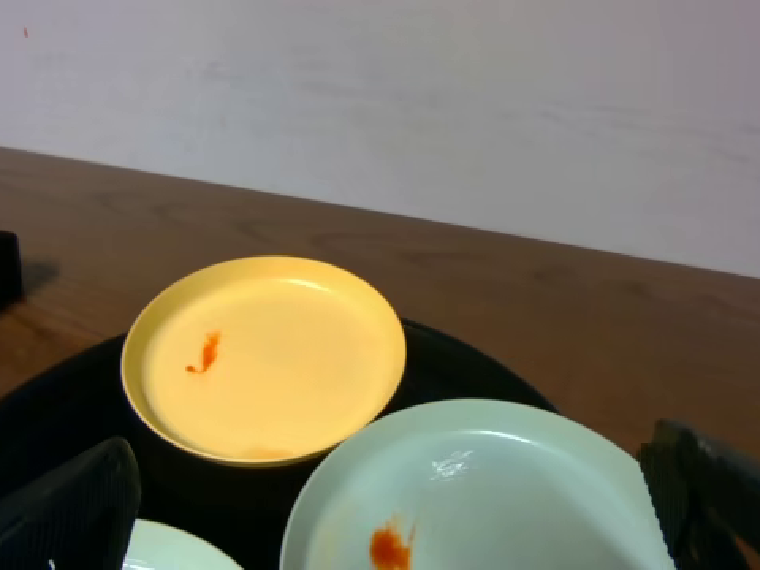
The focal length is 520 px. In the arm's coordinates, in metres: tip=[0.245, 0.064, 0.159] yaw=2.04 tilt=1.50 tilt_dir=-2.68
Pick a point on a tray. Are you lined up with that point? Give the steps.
Tray: at (18, 444)
Going straight down, the gripper lands: below the picture
Offset right in the picture ≈ -0.197 m
Offset up in the picture ≈ 0.145 m
Picture right, in the arm's axes = (cos(yaw), sin(yaw)) = (cos(2.04), sin(2.04)) = (-0.452, 0.892)
Picture up, in the arm's axes = (-sin(yaw), cos(yaw)) = (-0.892, -0.452)
Move = offset right · picture right + offset up · picture up = -0.197 · (-0.452, 0.892) + 0.145 · (-0.892, -0.452) = (-0.040, -0.241) m
Goal = tip + move = (0.245, 0.064) + (-0.040, -0.241) = (0.205, -0.177) m
Distance to move = √((-0.040)² + (-0.241)²) = 0.244 m
Lined up (within 0.02 m)? 0.244 ≥ 0.02, so no
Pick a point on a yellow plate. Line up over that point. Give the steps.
Yellow plate: at (265, 358)
Going straight down, the gripper lands: below the picture
Offset right in the picture ≈ -0.069 m
Offset up in the picture ≈ 0.218 m
Picture right, in the arm's axes = (cos(yaw), sin(yaw)) = (cos(2.04), sin(2.04)) = (-0.452, 0.892)
Picture up, in the arm's axes = (-sin(yaw), cos(yaw)) = (-0.892, -0.452)
Move = offset right · picture right + offset up · picture up = -0.069 · (-0.452, 0.892) + 0.218 · (-0.892, -0.452) = (-0.163, -0.160) m
Goal = tip + move = (0.245, 0.064) + (-0.163, -0.160) = (0.082, -0.096) m
Distance to move = √((-0.163)² + (-0.160)²) = 0.228 m
Lined up before the move (within 0.02 m)? 0.228 ≥ 0.02, so no
